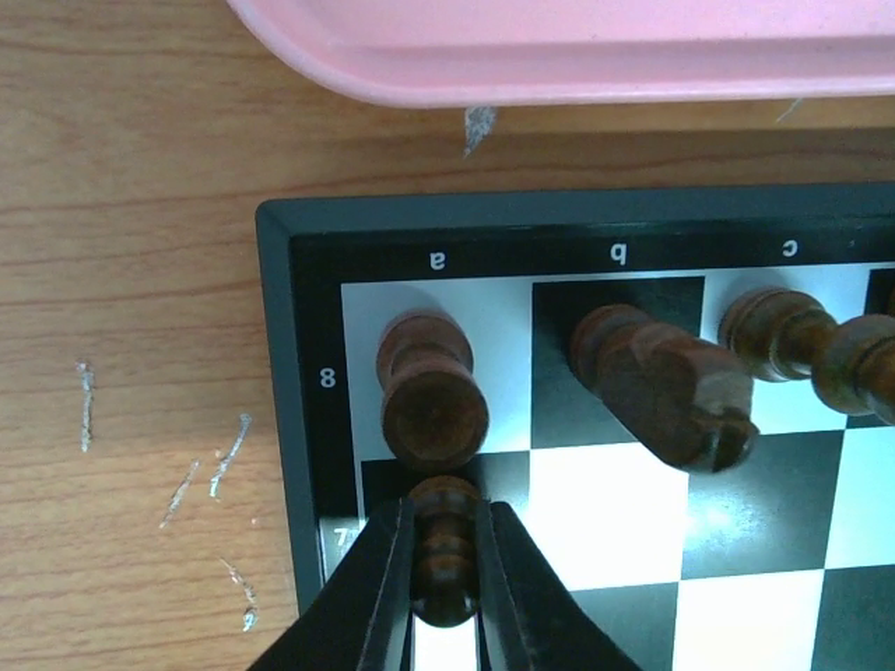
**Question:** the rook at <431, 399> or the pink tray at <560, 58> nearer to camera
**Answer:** the rook

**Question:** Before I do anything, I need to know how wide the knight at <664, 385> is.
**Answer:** about 1.6 centimetres

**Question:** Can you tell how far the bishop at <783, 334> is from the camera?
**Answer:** about 8.7 centimetres

